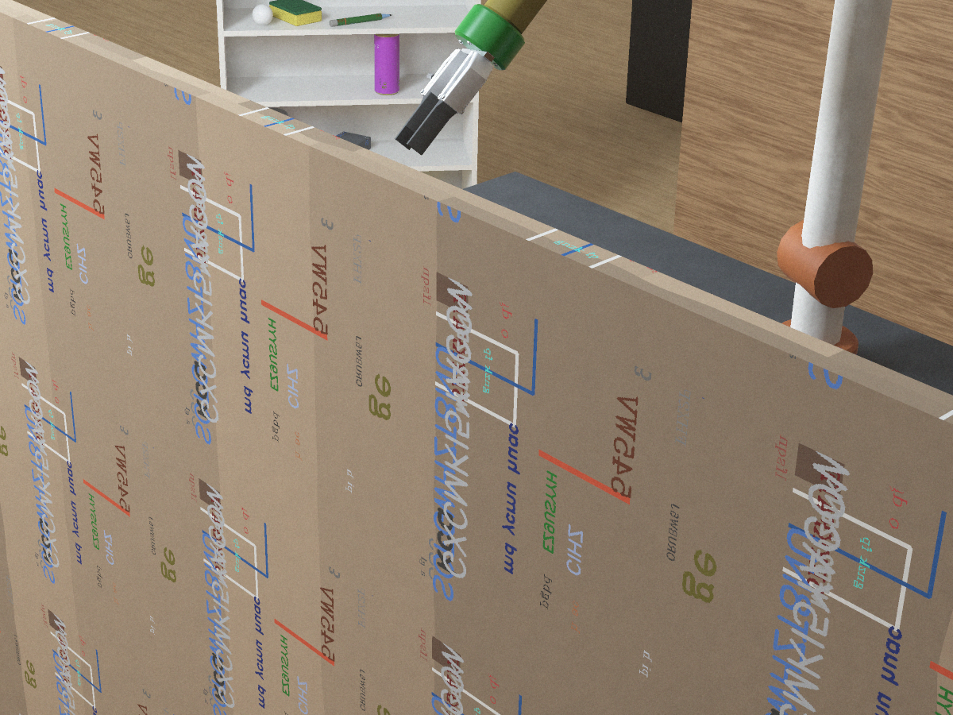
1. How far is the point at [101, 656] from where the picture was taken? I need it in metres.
Approx. 1.31 meters.
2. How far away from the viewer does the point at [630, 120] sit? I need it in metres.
Approx. 4.95 meters.
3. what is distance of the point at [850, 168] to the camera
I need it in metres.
Approx. 1.81 meters.
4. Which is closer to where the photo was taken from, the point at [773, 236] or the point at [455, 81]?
The point at [455, 81].
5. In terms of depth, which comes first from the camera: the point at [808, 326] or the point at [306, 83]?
The point at [808, 326].
